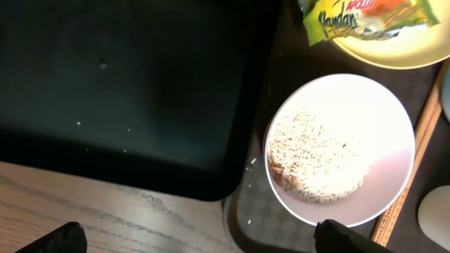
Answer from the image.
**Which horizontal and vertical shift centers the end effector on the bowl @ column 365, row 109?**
0.14 meters to the right, 0.00 meters up

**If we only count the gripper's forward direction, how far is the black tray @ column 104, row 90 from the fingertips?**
about 0.16 meters

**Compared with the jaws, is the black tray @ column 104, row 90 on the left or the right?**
left

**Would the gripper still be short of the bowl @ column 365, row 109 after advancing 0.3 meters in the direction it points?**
no

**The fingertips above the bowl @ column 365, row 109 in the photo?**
no

